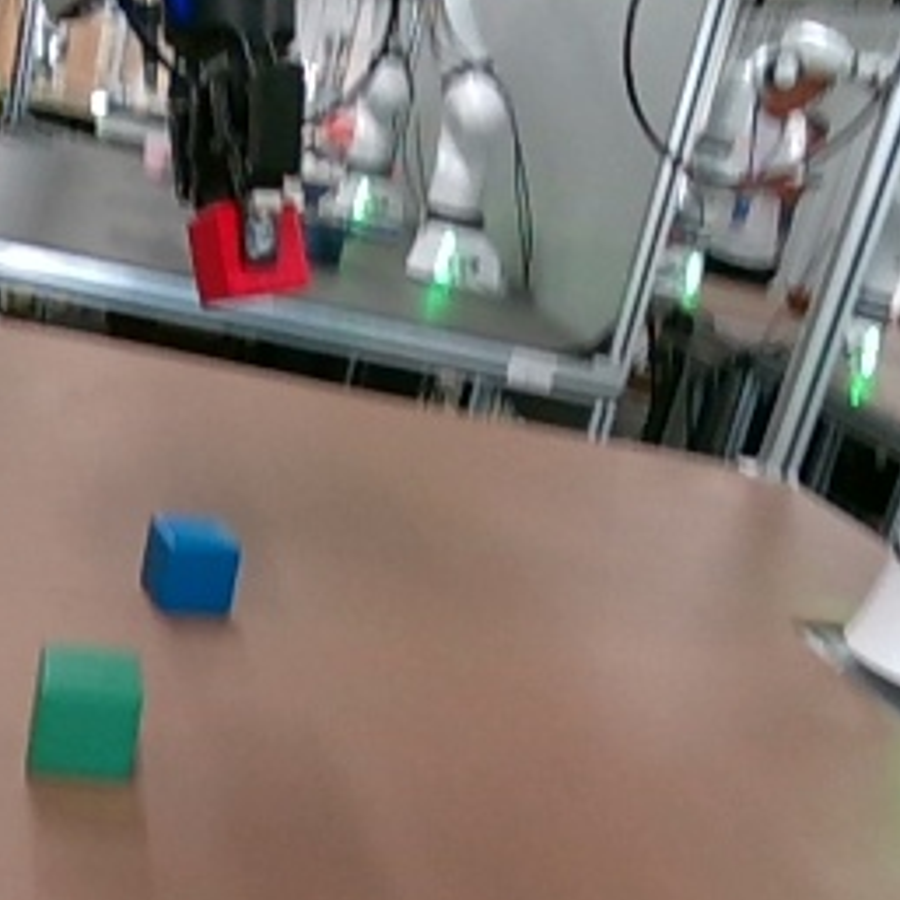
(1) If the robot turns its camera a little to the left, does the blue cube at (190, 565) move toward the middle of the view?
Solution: Yes
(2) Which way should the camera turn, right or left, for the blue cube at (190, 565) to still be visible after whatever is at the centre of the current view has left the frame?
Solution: Left
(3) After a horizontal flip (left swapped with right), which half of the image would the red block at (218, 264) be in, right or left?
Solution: Right
